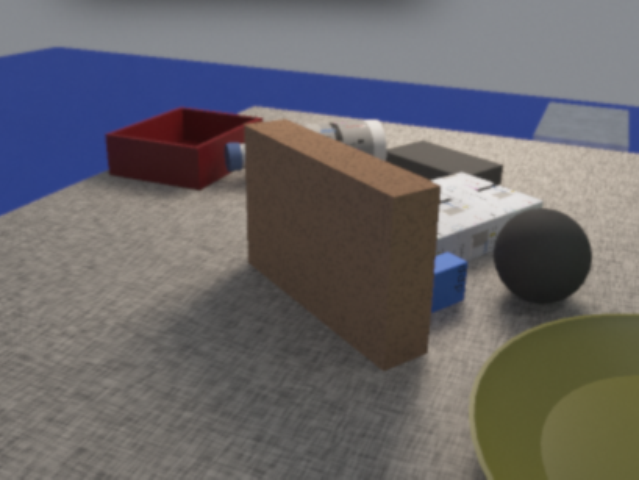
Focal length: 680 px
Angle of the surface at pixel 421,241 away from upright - 0°
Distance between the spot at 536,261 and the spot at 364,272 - 13.0cm
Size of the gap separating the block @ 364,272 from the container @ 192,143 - 17.3cm
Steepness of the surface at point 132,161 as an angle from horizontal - 90°
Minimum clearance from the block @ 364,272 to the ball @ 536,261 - 8.3cm
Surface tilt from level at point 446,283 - 90°
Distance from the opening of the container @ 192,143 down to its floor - 4.1cm
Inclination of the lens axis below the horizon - 24°
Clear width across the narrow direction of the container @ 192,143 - 10.4cm
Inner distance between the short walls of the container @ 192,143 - 13.1cm
